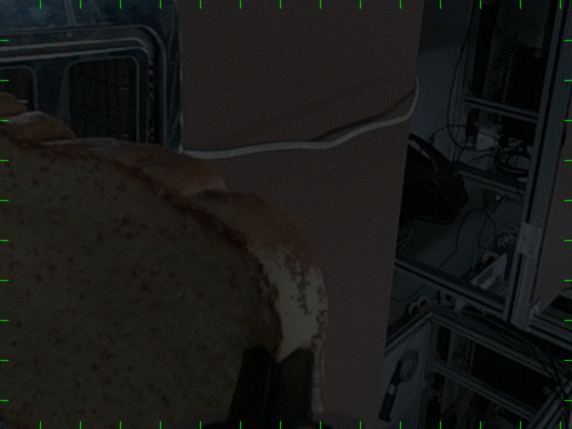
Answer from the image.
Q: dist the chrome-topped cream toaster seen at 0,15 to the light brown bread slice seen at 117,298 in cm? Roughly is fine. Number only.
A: 14
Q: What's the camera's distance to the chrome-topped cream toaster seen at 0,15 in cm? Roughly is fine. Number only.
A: 25
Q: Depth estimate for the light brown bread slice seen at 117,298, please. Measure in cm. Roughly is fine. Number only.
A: 18
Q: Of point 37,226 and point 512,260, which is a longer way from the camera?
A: point 512,260
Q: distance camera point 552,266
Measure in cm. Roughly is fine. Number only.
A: 160
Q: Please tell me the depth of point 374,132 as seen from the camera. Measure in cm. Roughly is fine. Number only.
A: 80
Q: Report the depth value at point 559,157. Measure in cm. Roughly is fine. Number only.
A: 139
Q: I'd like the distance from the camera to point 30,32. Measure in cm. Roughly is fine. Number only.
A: 26
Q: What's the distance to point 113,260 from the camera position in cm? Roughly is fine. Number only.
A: 17
